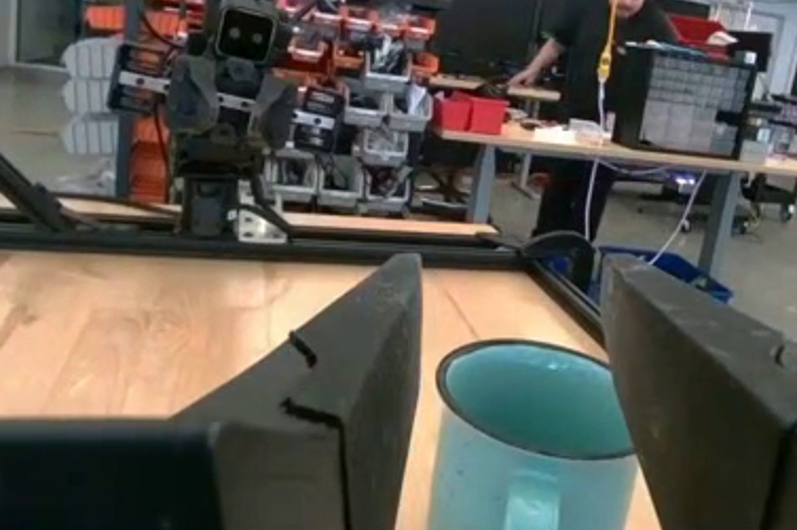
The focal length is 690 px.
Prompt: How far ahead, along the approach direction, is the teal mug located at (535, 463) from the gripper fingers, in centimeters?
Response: 13.2

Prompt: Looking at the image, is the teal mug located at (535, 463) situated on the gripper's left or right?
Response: right

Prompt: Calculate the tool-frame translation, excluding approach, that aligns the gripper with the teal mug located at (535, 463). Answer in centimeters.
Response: 2.9 right, 16.6 down

